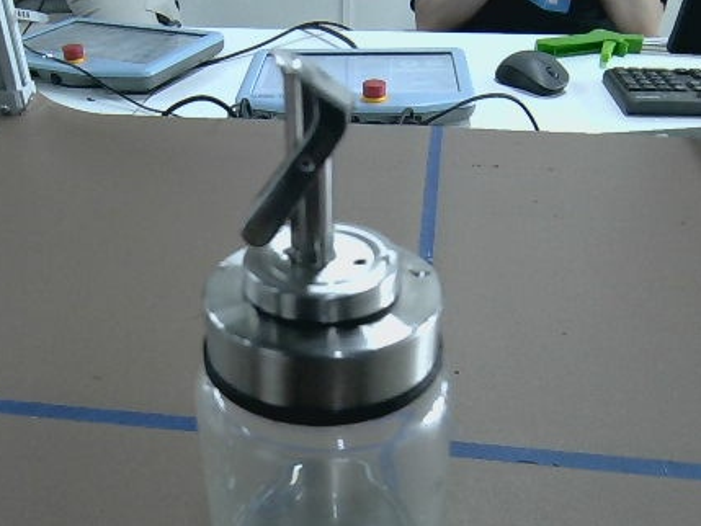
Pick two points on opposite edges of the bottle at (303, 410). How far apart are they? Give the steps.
Actual size ≈ 5.5 cm
Endpoints: (197, 405), (449, 418)
Size in the image = √((449 − 197)² + (418 − 405)²) = 252 px
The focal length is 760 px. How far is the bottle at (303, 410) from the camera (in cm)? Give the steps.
Distance = focal length × actual size ÷ size in the image = 760 × 5.5 ÷ 252 = 16.6 cm
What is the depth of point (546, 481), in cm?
33.9
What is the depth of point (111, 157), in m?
0.627
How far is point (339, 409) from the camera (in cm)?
14.6
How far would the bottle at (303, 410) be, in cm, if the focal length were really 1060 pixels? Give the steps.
Distance = focal length × actual size ÷ size in the image = 1060 × 5.5 ÷ 252 = 23.1 cm
